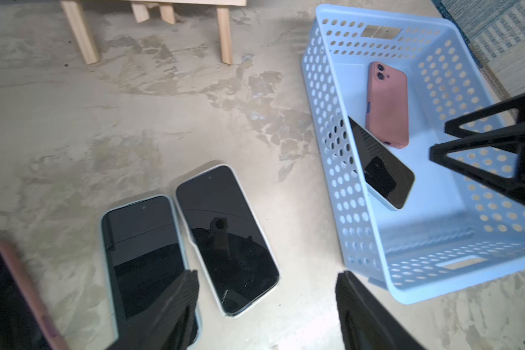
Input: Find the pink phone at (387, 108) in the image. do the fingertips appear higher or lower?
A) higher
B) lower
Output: B
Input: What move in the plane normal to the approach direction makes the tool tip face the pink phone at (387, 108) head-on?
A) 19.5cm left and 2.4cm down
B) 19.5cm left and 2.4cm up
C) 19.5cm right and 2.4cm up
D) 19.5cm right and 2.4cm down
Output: C
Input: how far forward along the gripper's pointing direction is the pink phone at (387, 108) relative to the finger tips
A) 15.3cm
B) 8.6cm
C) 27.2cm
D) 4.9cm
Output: C
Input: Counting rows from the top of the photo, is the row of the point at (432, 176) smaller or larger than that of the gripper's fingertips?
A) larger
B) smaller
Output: B
